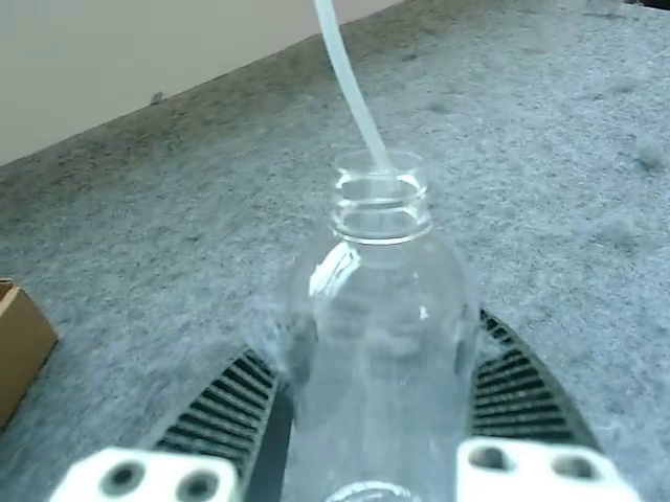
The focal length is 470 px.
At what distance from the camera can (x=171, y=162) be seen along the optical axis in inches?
14.89

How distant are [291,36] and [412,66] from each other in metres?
0.145

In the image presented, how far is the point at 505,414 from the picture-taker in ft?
0.296

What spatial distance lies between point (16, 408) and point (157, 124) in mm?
274

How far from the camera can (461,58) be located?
0.469 m

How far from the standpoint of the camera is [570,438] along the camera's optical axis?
8.2cm

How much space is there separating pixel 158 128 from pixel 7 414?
0.274 m

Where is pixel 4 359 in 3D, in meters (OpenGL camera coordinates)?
(-0.153, -0.051, -0.219)

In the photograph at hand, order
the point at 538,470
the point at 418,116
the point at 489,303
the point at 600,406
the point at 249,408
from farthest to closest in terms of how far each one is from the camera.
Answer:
the point at 418,116, the point at 489,303, the point at 600,406, the point at 249,408, the point at 538,470

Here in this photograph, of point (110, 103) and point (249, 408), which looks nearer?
point (249, 408)

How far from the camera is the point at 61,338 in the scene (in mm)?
257

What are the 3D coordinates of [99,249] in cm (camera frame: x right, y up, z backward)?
(-15.3, 0.0, -30.9)

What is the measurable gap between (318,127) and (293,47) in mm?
184

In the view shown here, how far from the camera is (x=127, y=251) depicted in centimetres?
30.5

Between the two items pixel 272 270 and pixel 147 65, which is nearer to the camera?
pixel 272 270

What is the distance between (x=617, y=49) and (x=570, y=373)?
37.8 centimetres

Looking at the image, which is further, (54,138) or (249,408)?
(54,138)

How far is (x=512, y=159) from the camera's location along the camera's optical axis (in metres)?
0.335

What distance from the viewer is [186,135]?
0.408 m

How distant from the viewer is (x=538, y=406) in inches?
3.54

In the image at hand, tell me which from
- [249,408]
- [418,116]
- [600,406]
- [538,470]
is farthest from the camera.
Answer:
[418,116]

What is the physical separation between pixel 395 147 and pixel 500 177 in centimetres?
8.2

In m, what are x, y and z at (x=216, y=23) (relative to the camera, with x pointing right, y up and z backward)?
(-0.115, 0.218, -0.459)
